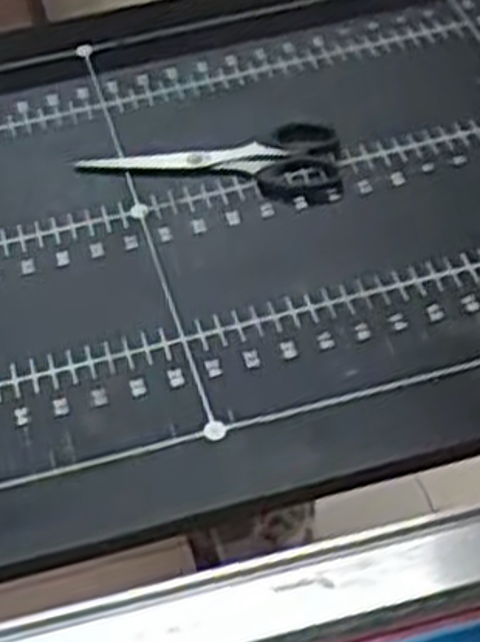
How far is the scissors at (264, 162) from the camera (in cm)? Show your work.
Edges: (74, 164), (338, 164)
Actual size across the view ≈ 15.5 cm
Size in pixels = 338 - 74 = 264 px
Focal length ≈ 1130 px
Distance = focal length · actual size / size in pixels = 1130 · 15.5 / 264 = 66.3 cm
